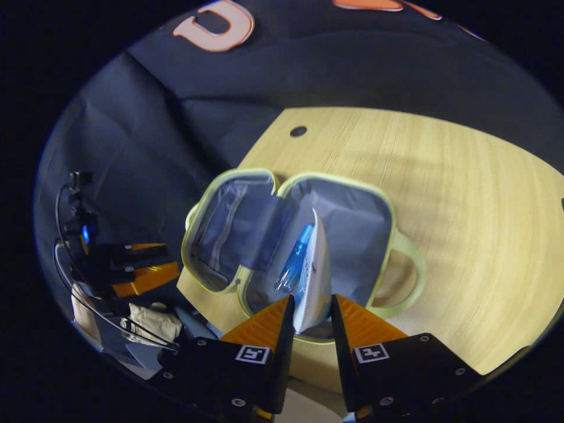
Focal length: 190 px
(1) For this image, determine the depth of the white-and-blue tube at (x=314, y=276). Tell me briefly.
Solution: The white-and-blue tube at (x=314, y=276) lies at roughly 11.8 cm from the camera.
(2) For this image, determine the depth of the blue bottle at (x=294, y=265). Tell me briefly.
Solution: The blue bottle at (x=294, y=265) lies at roughly 32.5 cm from the camera.
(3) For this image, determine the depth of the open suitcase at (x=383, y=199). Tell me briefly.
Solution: The open suitcase at (x=383, y=199) lies at roughly 26.5 cm from the camera.
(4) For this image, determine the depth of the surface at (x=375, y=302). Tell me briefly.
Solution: The surface at (x=375, y=302) lies at roughly 27.4 cm from the camera.
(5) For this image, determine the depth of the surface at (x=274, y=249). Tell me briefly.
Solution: The surface at (x=274, y=249) lies at roughly 36.7 cm from the camera.
